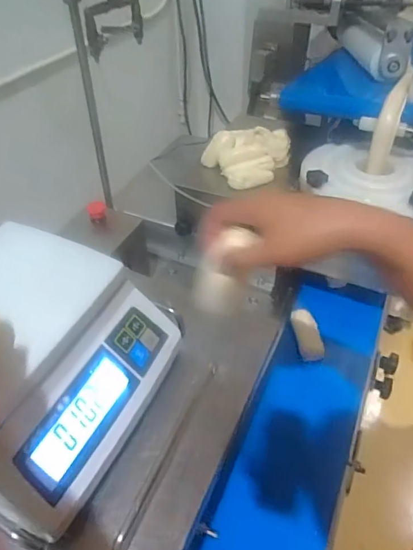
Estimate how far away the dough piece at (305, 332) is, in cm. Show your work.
Edges: (300, 308), (315, 361)
True span ≈ 9.8 cm
Span in the image = √((315 - 300)² + (361 - 308)²) = 55 px
Focal length ≈ 440 px
Depth = focal length × true span / span in the image = 440 × 9.8 / 55 = 78.4 cm
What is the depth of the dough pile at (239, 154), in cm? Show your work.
Edges: (201, 157), (289, 157)
True span ≈ 18.3 cm
Span in the image = 289 - 201 = 88 px
Depth = focal length × true span / span in the image = 440 × 18.3 / 88 = 91.5 cm
